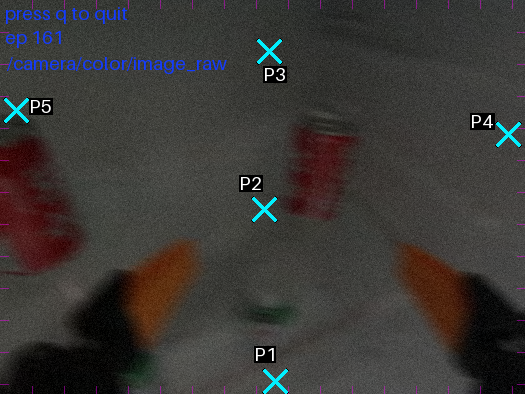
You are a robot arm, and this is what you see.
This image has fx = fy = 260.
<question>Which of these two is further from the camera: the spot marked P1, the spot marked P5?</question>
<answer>spot marked P1</answer>
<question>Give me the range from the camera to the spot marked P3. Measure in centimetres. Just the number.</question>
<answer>30.7</answer>
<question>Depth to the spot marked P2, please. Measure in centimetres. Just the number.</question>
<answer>43.5</answer>
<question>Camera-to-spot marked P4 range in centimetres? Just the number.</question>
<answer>14.8</answer>
